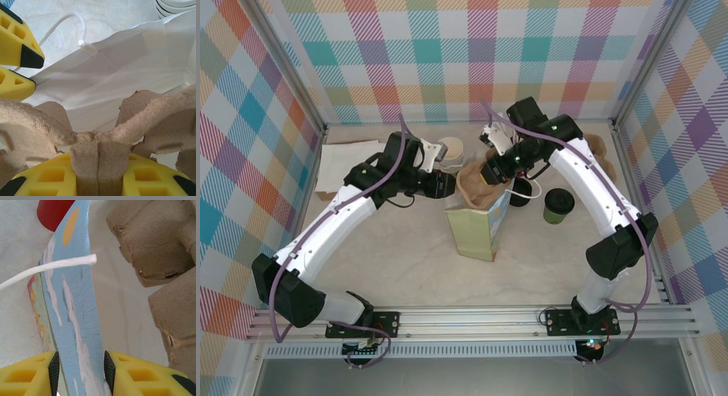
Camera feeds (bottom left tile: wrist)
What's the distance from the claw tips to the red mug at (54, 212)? 34.6cm
